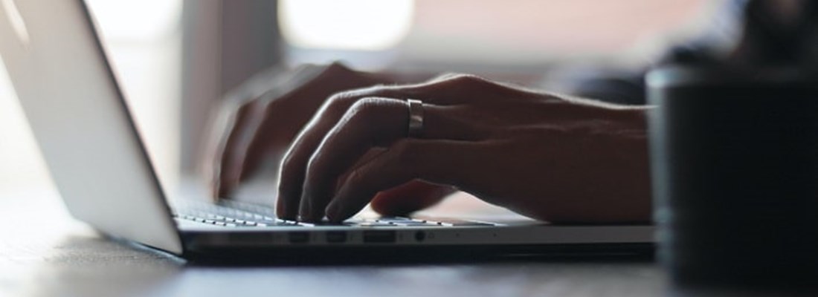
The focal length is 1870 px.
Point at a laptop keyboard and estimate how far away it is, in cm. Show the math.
Position in the image: (269, 217)
Opposite edges: (173, 213), (490, 225)
Size in pixels = sqrt((490 - 173)**2 + (225 - 213)**2) = 317 px
Physical size ~ 13.5 cm
Distance from the camera = focal length * physical size / size in pixels = 1870 * 13.5 / 317 = 79.6 cm
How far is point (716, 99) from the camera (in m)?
0.555
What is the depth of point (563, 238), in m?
0.694
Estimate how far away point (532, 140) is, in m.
0.736
